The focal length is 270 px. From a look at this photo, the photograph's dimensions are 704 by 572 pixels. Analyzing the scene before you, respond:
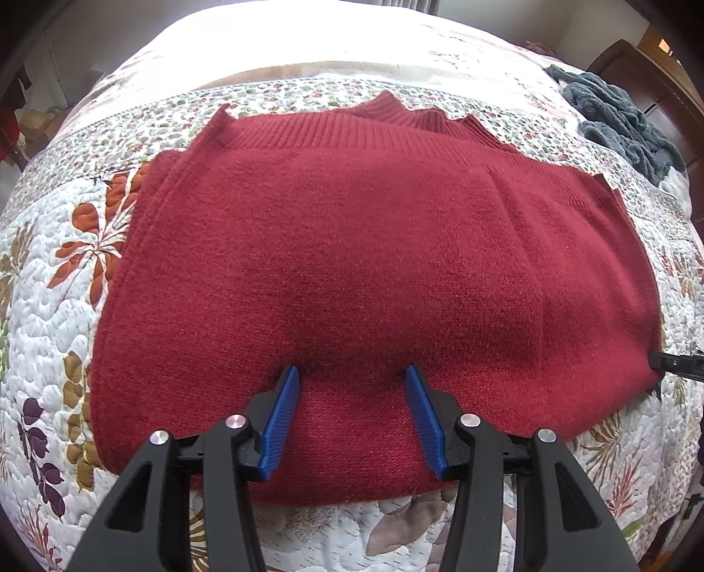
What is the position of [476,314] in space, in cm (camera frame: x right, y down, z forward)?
(6.6, 0.8, 13.1)

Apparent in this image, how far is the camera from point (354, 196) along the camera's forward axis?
156 millimetres

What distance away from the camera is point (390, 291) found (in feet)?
0.433

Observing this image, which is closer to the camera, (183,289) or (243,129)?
(183,289)

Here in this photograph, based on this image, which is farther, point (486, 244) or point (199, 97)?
point (199, 97)

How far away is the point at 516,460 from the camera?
0.060 metres

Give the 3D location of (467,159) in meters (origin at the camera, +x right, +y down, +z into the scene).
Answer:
(0.098, -0.119, 0.192)

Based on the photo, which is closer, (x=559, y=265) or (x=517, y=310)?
(x=517, y=310)

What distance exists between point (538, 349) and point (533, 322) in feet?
0.056

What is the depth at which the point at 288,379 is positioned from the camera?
0.103 m

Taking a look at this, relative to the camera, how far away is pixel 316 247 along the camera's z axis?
138 millimetres

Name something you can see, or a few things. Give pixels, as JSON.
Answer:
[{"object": "dark grey fuzzy garment", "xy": [616, 119]}, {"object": "floral quilt", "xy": [49, 335]}]

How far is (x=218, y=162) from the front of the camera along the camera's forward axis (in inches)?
6.38

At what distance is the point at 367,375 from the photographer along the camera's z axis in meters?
0.121

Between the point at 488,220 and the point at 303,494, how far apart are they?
0.192 meters

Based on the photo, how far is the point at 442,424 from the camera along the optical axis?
0.076m

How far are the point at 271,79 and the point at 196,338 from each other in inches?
13.60

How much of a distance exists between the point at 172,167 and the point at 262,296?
0.132m
